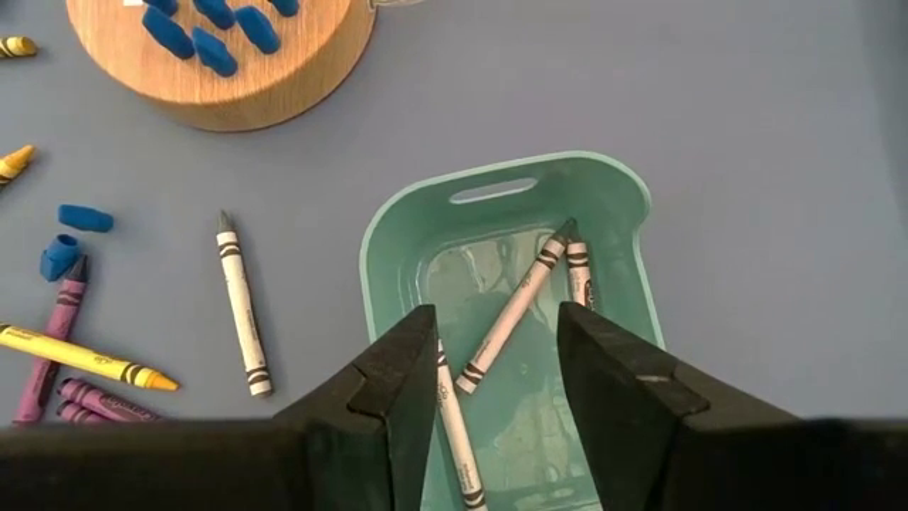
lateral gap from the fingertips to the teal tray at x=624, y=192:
Right 2.1 inches
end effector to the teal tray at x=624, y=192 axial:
3.0 inches
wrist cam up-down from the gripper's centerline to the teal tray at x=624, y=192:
Up 0.6 inches
